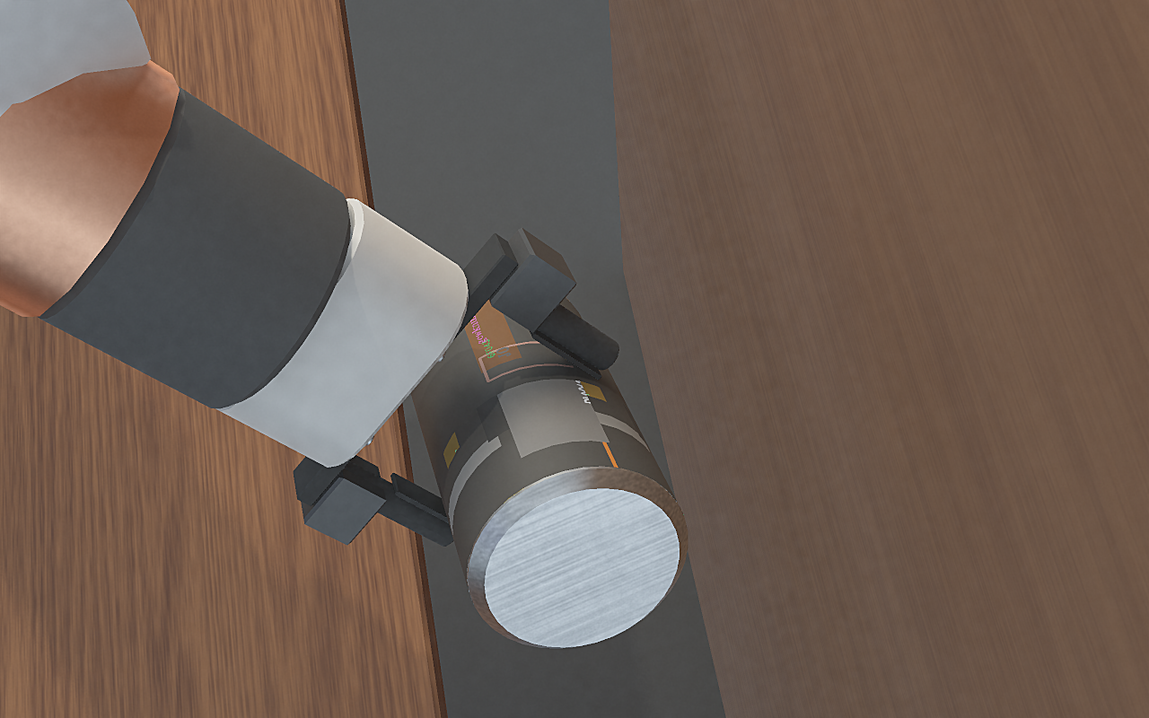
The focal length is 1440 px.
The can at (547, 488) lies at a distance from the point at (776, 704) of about 0.69 m.
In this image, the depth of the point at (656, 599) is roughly 0.43 m.
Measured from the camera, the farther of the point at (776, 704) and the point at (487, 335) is the point at (776, 704).
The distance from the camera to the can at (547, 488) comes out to 0.40 m.
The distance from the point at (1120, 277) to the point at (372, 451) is 0.37 m.
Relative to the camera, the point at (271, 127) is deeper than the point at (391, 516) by 0.23 m.
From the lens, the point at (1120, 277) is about 0.31 m away.
